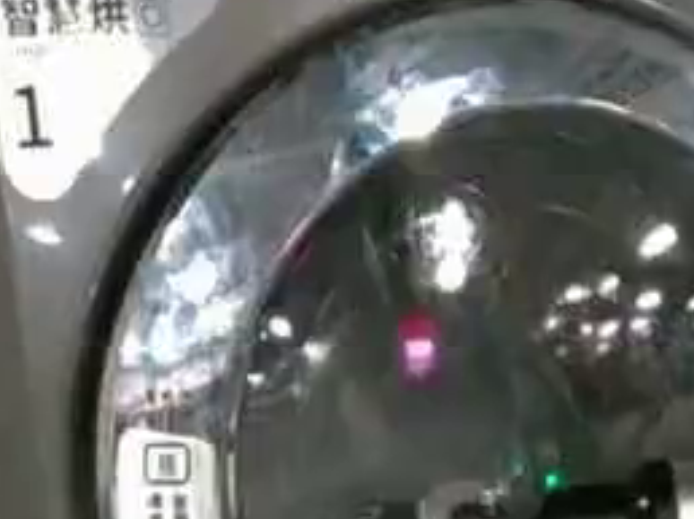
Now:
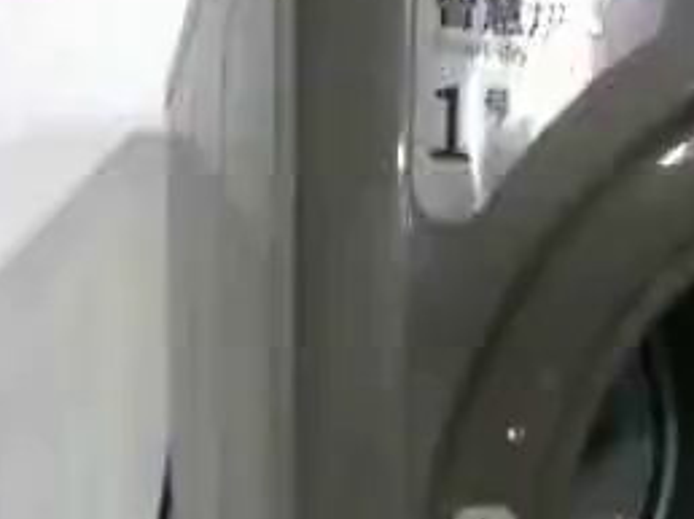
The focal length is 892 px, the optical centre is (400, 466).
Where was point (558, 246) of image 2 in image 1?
[152, 209]
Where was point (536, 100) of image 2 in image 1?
[107, 87]
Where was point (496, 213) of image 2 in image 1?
[86, 191]
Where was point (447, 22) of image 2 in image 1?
[15, 32]
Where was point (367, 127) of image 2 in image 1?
out of view
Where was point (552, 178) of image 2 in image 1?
[136, 152]
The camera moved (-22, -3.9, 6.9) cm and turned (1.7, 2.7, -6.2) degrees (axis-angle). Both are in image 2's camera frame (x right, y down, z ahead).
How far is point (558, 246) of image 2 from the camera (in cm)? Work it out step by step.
Match in image 1: (152, 209)
Lens distortion: small
With the camera's turn undone = (152, 209) rotated by (-1.7, -2.7, 6.2) degrees = (137, 207)
Disparity in x = 137 - 558 = -421 px
Pixels from centre = 137 - 400 = -263 px
Depth = (focal length × move right - pixels from centre × move ahead) / disparity = (892 × (-22) - (-263) × 6.9) / (-421) = (-19624 - (-1814.7)) / (-421) = -17809.3 / (-421) = 42.3 cm
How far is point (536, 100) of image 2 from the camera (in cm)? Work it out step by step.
Match in image 1: (107, 87)
Lens distortion: small
With the camera's turn undone = (107, 87) rotated by (-1.7, -2.7, 6.2) degrees = (105, 81)
Disparity in x = 105 - 536 = -431 px
Pixels from centre = 105 - 400 = -295 px
Depth = (focal length × move right - pixels from centre × move ahead) / disparity = (892 × (-22) - (-295) × 6.9) / (-431) = (-19624 - (-2035.5)) / (-431) = -17588.5 / (-431) = 40.8 cm
